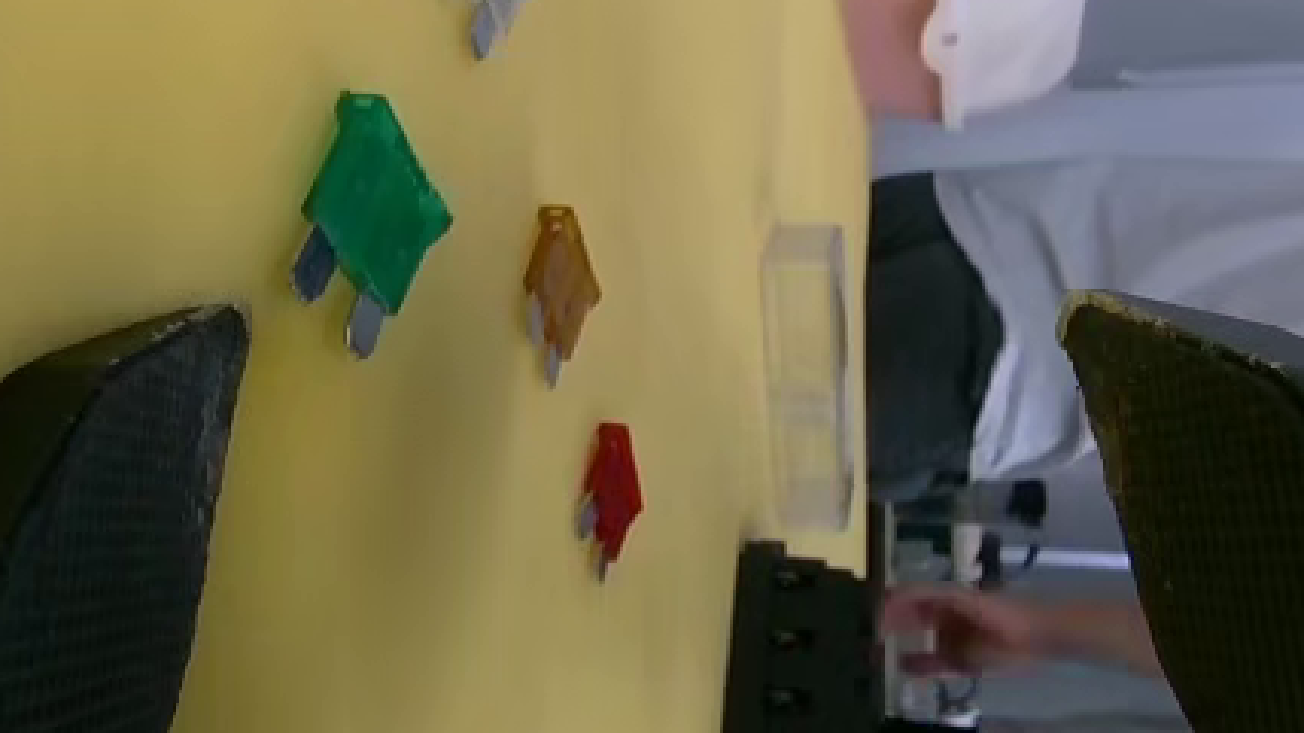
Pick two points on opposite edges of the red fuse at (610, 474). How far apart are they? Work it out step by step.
True size ≈ 2.2 cm
Edges: (610, 421), (610, 564)
Apparent size = 564 - 421 = 143 px
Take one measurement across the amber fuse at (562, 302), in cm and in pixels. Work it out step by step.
True size ≈ 2.3 cm
Edges: (562, 205), (562, 363)
Apparent size = 363 - 205 = 158 px
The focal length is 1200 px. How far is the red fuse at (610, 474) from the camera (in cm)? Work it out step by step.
Depth = focal length * true size / apparent size = 1200 * 2.2 / 143 = 18.5 cm
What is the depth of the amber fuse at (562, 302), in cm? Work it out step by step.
Depth = focal length * true size / apparent size = 1200 * 2.3 / 158 = 17.5 cm
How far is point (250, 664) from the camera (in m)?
0.09
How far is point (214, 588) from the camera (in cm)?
9.0
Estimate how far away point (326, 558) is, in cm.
10.8
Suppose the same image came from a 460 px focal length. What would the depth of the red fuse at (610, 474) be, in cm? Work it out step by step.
Depth = focal length * true size / apparent size = 460 * 2.2 / 143 = 7.1 cm
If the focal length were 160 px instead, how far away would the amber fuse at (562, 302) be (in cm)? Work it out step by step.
Depth = focal length * true size / apparent size = 160 * 2.3 / 158 = 2.3 cm
